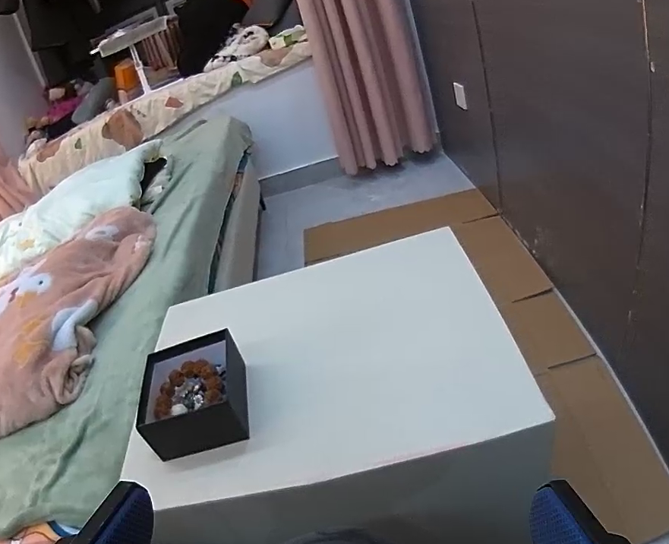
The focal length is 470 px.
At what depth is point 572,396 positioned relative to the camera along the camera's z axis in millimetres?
850

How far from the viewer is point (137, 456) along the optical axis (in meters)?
0.454

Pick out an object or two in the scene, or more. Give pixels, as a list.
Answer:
- bracelet [187,385]

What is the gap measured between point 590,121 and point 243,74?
1472mm

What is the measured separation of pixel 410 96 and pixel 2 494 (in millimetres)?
1860

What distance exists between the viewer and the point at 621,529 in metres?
0.591

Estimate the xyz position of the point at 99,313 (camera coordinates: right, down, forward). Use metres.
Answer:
(-0.417, 0.060, 0.758)

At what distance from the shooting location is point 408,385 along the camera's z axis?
1.440 ft

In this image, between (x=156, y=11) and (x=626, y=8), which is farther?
(x=156, y=11)

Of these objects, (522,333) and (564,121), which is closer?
(564,121)

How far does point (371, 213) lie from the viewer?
1737 mm

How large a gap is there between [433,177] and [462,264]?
136.7cm

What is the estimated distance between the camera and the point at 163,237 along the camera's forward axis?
0.964 meters

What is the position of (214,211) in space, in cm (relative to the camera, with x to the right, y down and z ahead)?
(-30.5, -16.0, 117.1)

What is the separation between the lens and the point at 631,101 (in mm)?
605

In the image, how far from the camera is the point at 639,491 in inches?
24.89

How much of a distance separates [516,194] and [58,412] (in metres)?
1.245

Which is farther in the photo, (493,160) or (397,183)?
(397,183)
